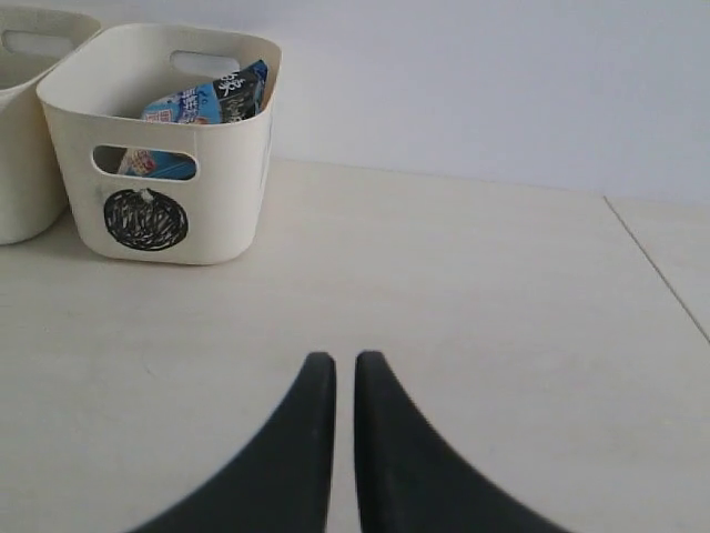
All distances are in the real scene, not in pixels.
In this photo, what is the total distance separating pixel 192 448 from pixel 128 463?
0.038 m

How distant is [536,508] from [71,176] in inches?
16.32

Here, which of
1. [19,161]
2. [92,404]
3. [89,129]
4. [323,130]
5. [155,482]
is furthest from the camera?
[323,130]

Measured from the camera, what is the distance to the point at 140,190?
1.445 ft

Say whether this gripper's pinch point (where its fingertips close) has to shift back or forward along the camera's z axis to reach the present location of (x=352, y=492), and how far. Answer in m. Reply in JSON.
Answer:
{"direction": "forward", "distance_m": 0.220}

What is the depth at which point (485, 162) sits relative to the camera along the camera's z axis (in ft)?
2.255

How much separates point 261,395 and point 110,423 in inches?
3.87

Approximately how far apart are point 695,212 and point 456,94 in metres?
0.350

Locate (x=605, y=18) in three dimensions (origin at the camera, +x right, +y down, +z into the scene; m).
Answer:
(0.265, -0.236, 0.581)

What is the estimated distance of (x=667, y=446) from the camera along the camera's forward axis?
0.397 m

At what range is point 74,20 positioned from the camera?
0.588 metres

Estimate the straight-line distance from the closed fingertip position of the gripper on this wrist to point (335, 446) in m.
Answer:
0.266

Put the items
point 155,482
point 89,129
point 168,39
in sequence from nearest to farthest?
1. point 155,482
2. point 89,129
3. point 168,39

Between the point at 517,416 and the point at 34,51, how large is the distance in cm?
61.5

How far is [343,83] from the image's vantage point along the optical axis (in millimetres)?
630

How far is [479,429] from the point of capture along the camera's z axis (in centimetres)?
39.0

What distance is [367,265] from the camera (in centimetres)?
52.9

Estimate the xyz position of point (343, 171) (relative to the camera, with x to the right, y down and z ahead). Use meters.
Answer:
(-0.012, -0.089, 0.680)

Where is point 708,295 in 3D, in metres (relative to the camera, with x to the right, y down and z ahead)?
(0.358, 0.053, 0.558)

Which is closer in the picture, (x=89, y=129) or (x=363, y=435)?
(x=363, y=435)

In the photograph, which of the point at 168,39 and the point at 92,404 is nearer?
the point at 92,404

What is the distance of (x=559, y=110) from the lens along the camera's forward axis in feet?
2.113

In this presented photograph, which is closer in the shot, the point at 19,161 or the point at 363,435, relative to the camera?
the point at 363,435

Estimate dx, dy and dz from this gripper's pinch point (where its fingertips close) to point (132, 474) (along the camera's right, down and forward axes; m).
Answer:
(-0.132, 0.107, 0.212)

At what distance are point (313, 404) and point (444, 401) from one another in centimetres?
33.6

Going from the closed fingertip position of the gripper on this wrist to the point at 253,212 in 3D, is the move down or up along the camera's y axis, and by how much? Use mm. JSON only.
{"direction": "up", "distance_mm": 60}

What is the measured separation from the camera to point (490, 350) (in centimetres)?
45.6
